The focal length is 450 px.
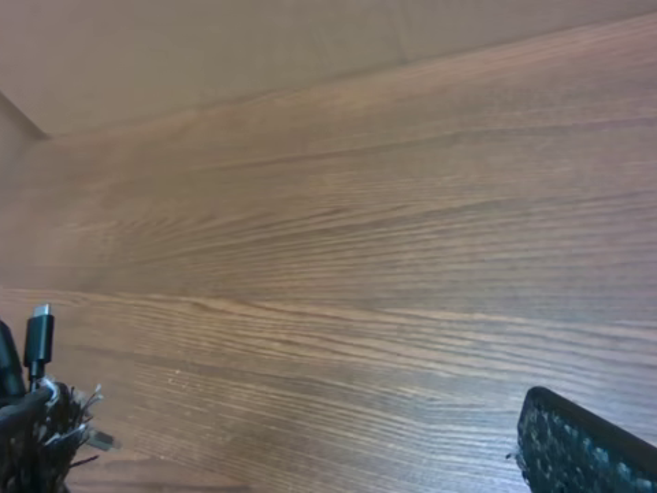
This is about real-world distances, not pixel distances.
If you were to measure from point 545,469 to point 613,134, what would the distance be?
425 millimetres

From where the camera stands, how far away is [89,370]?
0.49 m

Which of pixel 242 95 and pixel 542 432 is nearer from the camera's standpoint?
pixel 542 432

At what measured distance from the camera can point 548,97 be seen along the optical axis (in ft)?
1.57

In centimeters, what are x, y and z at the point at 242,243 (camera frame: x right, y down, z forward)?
(-10.1, -0.4, 52.1)

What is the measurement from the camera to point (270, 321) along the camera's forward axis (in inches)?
17.29

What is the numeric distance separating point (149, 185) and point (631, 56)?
635 mm

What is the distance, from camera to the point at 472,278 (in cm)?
38.6

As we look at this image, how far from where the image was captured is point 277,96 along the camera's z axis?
69.0 cm

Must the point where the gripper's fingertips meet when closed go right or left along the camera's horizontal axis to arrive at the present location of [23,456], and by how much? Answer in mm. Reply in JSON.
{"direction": "left", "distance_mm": 45}

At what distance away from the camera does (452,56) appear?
581mm

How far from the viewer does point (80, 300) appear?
0.57 m

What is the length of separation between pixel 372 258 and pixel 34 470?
0.38 meters

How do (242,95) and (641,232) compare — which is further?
(242,95)

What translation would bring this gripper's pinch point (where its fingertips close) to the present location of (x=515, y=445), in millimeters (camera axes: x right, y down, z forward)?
(130, 99, 208)

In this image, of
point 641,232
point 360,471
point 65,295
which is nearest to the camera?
point 360,471

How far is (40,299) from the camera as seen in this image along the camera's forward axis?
24.03 inches

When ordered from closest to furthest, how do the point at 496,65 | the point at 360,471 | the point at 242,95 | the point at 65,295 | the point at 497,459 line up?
the point at 497,459 → the point at 360,471 → the point at 496,65 → the point at 65,295 → the point at 242,95

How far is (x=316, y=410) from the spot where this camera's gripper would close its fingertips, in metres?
0.29

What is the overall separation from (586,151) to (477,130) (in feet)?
0.36

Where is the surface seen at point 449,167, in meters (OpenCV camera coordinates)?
(0.126, -0.082, 0.471)

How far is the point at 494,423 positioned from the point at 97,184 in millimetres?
714

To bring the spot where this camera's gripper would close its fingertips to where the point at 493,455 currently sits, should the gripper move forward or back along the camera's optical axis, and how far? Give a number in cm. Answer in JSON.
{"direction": "forward", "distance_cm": 20.9}

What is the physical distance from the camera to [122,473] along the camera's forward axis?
1.306ft

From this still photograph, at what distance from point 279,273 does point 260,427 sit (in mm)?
159

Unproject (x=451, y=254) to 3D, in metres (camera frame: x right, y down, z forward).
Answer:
(0.111, 0.007, 0.409)

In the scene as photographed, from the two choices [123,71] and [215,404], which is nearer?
[215,404]
